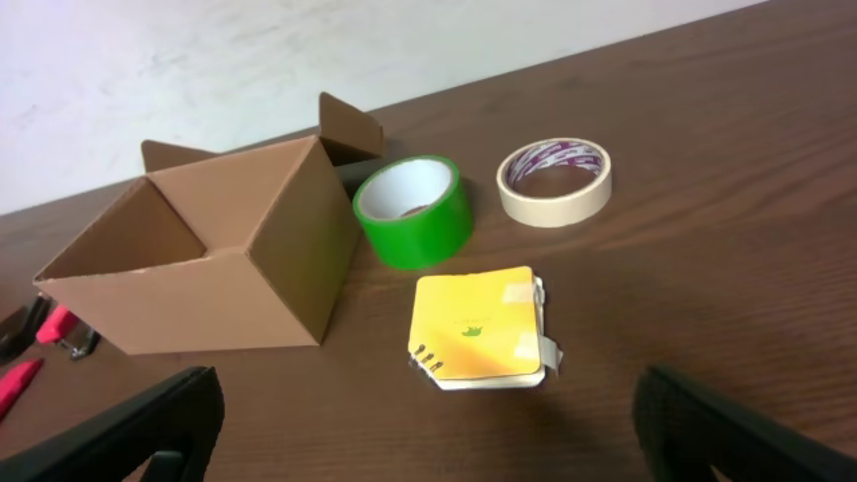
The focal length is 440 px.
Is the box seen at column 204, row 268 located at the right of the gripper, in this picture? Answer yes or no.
No.
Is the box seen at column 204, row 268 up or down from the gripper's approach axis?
Down.
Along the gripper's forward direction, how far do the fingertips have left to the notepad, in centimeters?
13.7 cm.
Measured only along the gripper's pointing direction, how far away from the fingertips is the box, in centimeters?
16.0 cm.
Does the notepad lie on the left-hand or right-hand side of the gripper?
Right.
